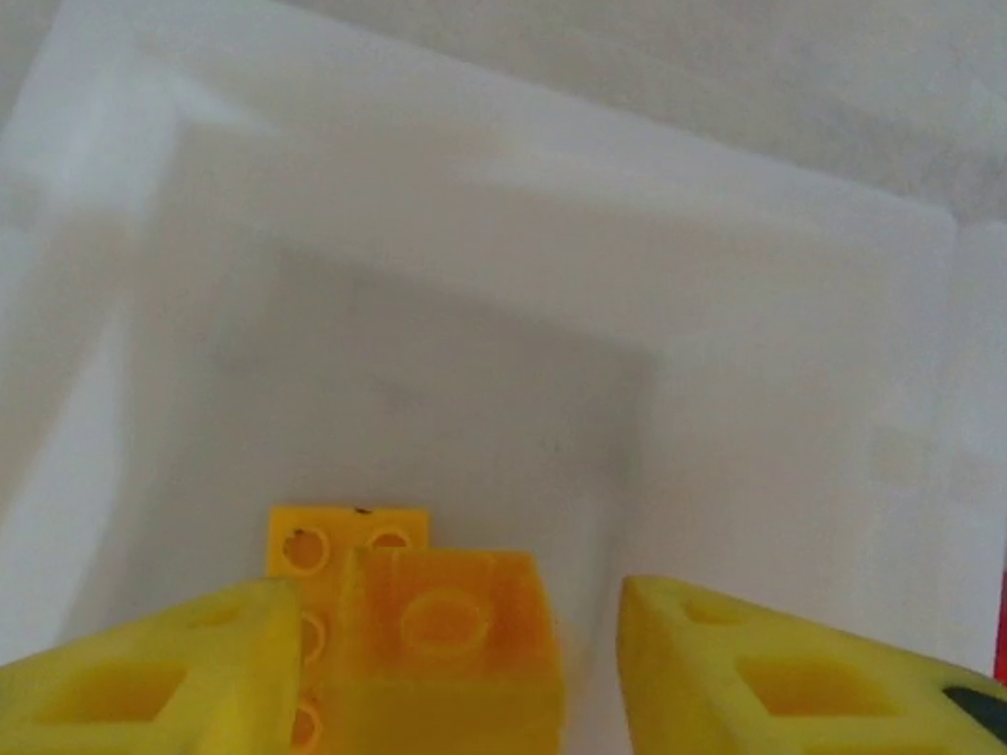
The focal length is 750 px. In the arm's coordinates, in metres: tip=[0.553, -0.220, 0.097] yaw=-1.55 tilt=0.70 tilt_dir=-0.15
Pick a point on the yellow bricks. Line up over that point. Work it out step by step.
Yellow bricks: at (426, 638)
Where the gripper would land: (454, 614)
Error right in the picture ≈ -0.003 m
Error up in the picture ≈ -0.004 m
Picture right, in the arm's axes = (cos(yaw), sin(yaw)) = (cos(-1.55), sin(-1.55)) = (0.021, -1.000)
Picture up, in the arm's axes = (-sin(yaw), cos(yaw)) = (1.000, 0.021)
Move = error right * picture right + error up * picture up = -0.003 * (0.021, -1.000) + (-0.004) * (1.000, 0.021) = (-0.004, 0.003) m
New position = tip + move = (0.553, -0.220) + (-0.004, 0.003) = (0.549, -0.217) m
Length of the move = sqrt((-0.004)^2 + 0.003^2) = 0.005 m
Already lined up (within 0.02 m)? 0.005 < 0.02, so yes
